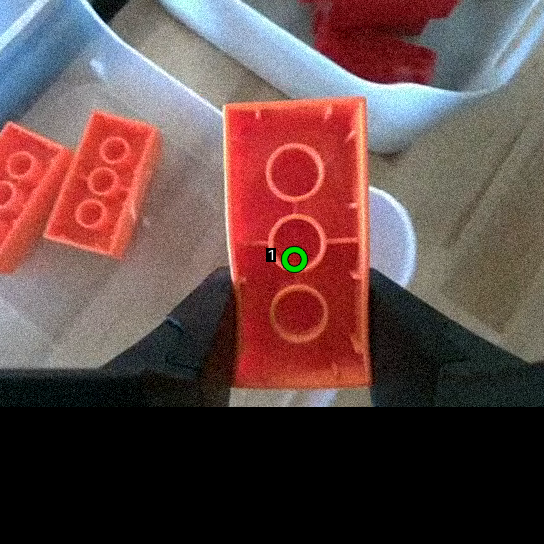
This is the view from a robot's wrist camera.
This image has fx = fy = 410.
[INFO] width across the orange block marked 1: 1.3 inches
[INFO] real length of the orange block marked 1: 2.6 inches
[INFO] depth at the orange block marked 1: 3.8 inches
